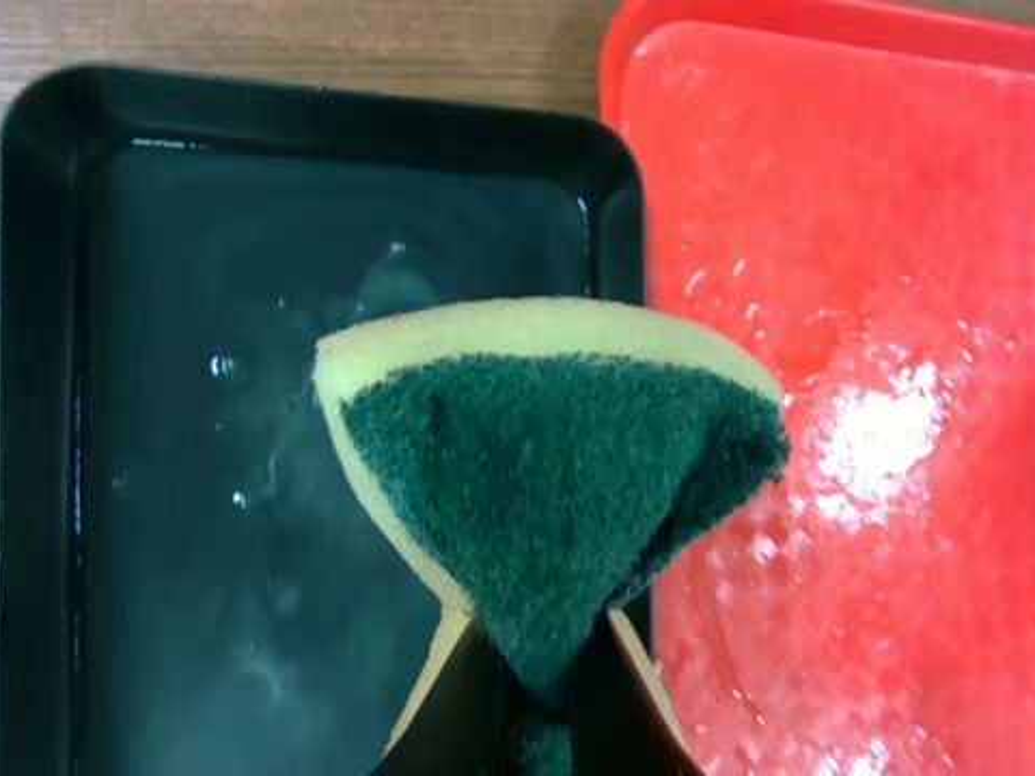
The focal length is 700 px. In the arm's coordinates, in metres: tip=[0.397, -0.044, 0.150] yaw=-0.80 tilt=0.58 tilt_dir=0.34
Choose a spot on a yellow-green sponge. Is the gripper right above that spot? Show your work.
Yellow-green sponge: at (555, 464)
Where the gripper would land: (537, 636)
Error right in the picture ≈ -0.003 m
Error up in the picture ≈ 0.024 m
Picture right, in the arm's axes = (cos(yaw), sin(yaw)) = (cos(-0.80), sin(-0.80)) = (0.697, -0.717)
Picture up, in the arm's axes = (-sin(yaw), cos(yaw)) = (0.717, 0.697)
Move = error right × picture right + error up × picture up = -0.003 × (0.697, -0.717) + 0.024 × (0.717, 0.697) = (0.015, 0.019) m
Target = tip + move = (0.397, -0.044) + (0.015, 0.019) = (0.412, -0.025) m
Distance to move = √(0.015² + 0.019²) = 0.024 m
Lined up (within 0.02 m)? 0.024 ≥ 0.02, so no
